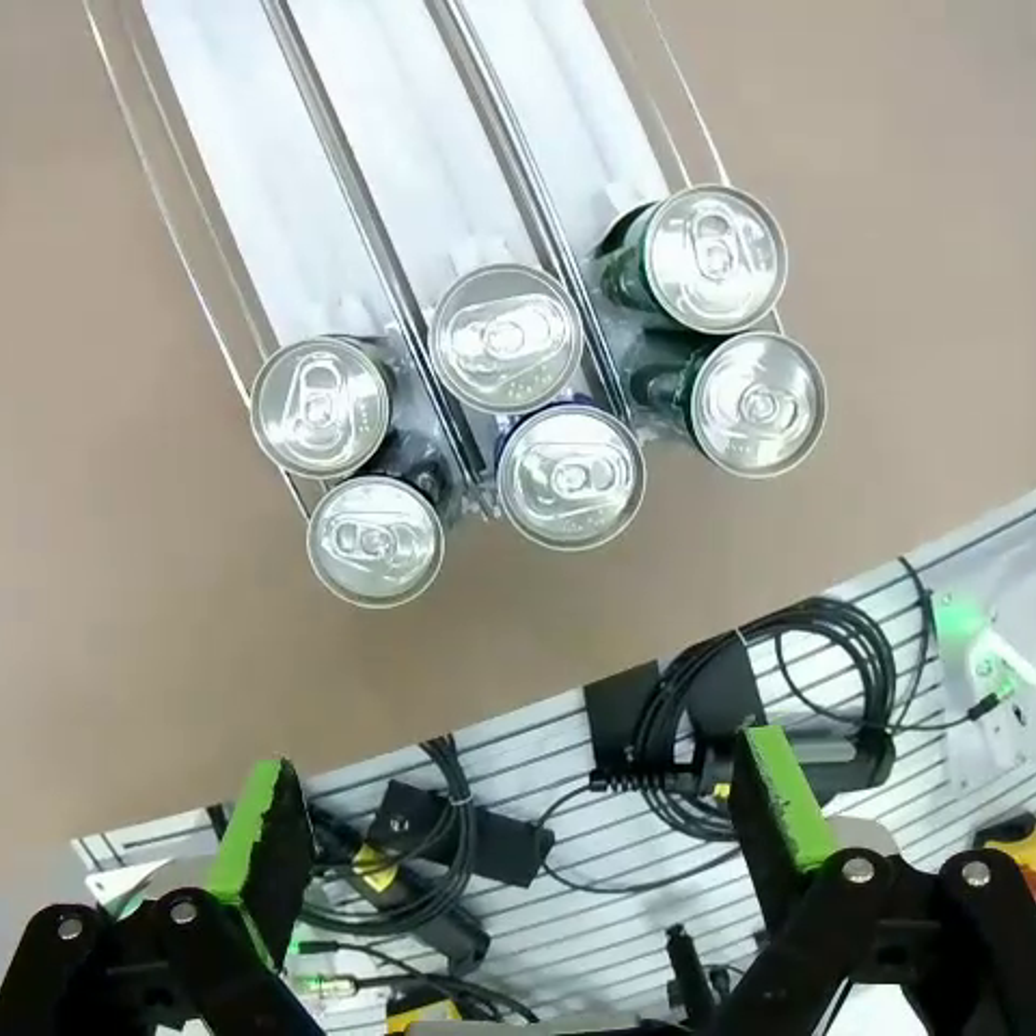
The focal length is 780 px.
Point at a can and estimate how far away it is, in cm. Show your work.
Pixel: (508, 329)
Endpoints: (430, 338), (579, 338)
Size in pixels = 579 - 430 = 149 px
Real size ≈ 5.0 cm
Depth = focal length × real size / size in pixels = 780 × 5.0 / 149 = 26.2 cm
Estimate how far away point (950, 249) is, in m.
0.370
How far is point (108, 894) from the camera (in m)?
0.661
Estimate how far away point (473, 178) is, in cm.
36.4
